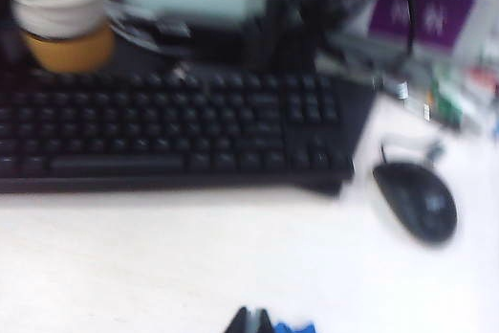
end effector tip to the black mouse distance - 35.7 centimeters
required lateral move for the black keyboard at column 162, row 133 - left
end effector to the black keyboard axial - 31.4 centimeters
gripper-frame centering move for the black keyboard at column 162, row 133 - 12.5 centimeters to the left, 12.4 centimeters down
